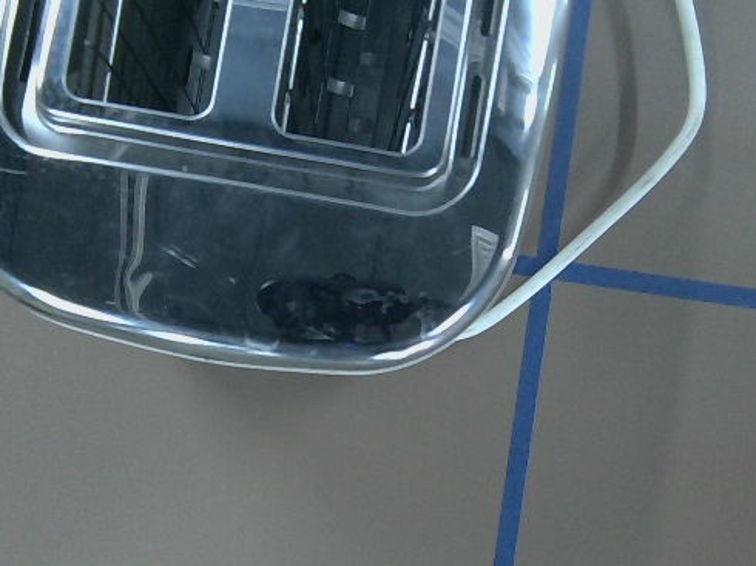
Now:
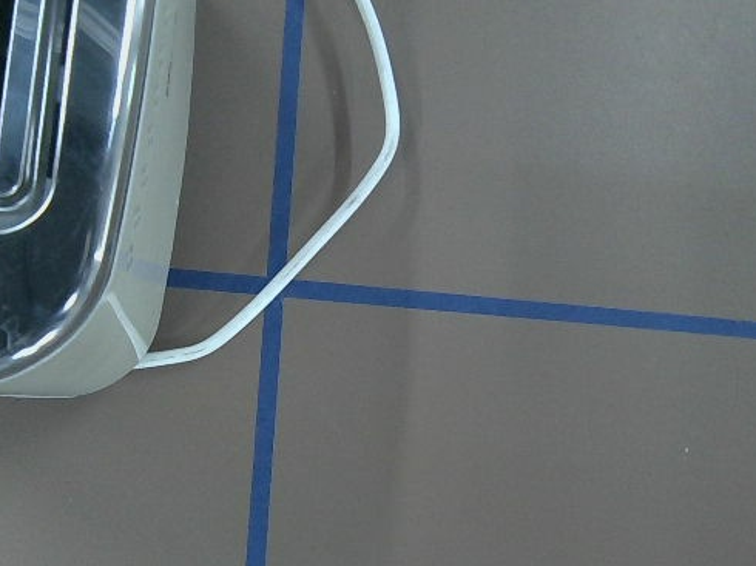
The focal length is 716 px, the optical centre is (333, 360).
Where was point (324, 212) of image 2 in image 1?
[603, 191]
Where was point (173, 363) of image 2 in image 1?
hidden
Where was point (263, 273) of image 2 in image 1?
[532, 254]
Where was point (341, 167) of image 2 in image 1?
[624, 145]
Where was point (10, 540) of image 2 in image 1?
[268, 504]
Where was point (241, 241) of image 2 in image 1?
hidden
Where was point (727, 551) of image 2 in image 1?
out of view
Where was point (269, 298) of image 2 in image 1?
[546, 280]
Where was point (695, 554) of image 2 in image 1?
out of view
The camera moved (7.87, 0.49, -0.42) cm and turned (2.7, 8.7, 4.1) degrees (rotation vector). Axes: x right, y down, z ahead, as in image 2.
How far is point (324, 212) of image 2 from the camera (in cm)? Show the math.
In image 1: (603, 191)
Lens distortion: small
Without the rotation = (603, 191) rotated by (-2.7, -8.7, -4.1) degrees = (472, 219)
Disparity in x = 472 - 324 = 148 px
Pixels from centre = 472 - 333 = 139 px
Depth = (focal length · move right - pixels from centre · move ahead) / disparity = (716 · 7.87 - 139 · (-0.42)) / 148 = (5634.92 - (-58.38)) / 148 = 5693.3 / 148 = 38.5 cm
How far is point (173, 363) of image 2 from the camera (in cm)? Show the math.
In image 1: hidden, so can't triangulate
Depth by eye ≈ 36.7 cm
